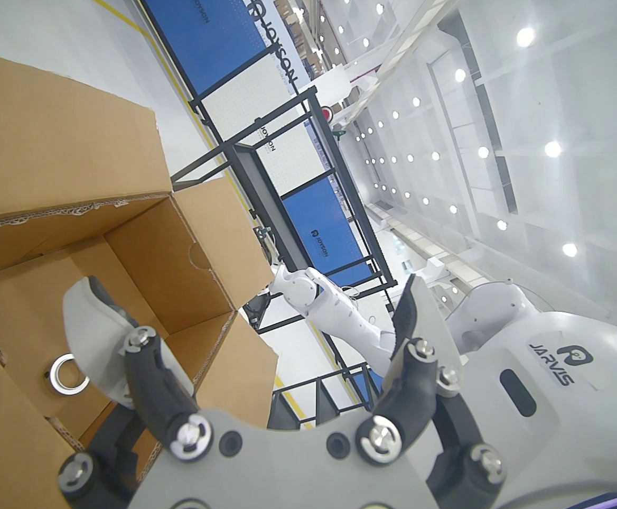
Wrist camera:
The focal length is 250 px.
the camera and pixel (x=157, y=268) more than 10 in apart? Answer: Yes
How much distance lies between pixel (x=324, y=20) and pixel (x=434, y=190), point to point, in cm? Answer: 433.8 cm
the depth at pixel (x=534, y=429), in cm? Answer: 27.8 cm
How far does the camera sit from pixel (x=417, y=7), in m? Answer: 4.018 m
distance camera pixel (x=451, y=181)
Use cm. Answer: 568.4 cm
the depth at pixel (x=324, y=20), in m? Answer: 5.151 m
